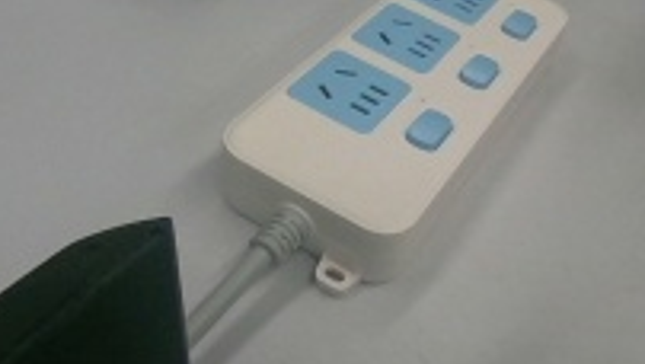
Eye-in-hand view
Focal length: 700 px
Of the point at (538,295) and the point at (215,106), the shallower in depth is the point at (538,295).
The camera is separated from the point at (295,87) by 250 mm.
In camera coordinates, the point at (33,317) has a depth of 70 mm.
